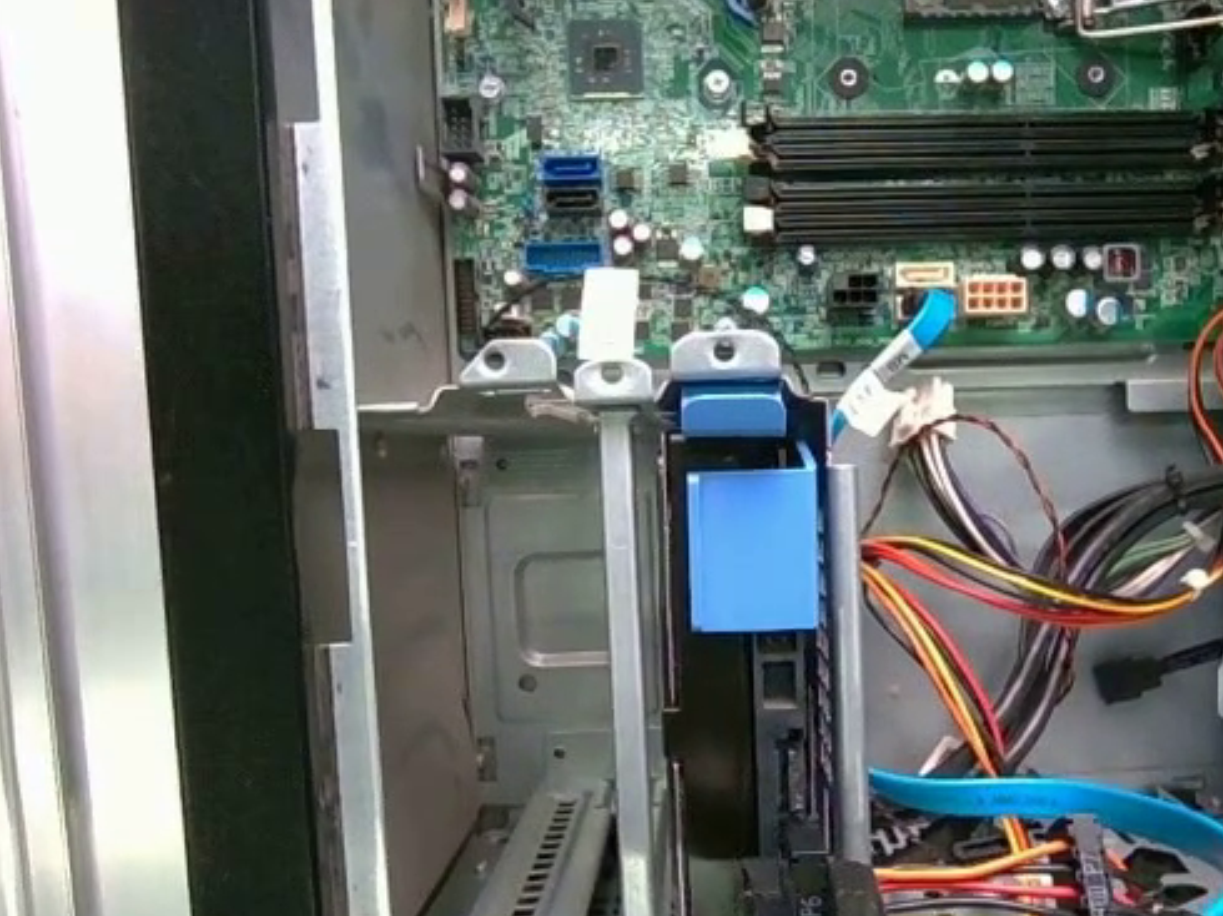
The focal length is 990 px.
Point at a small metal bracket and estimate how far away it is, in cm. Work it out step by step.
Location: (707, 353)
Opposite edges: (672, 355), (779, 355)
Span in pixels = 779 - 672 = 107 px
Physical span: about 1.7 cm
Depth = focal length * physical span / span in pixels = 990 * 1.7 / 107 = 15.7 cm
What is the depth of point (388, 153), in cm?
24.8
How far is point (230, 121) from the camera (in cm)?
13.6
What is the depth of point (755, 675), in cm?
16.6
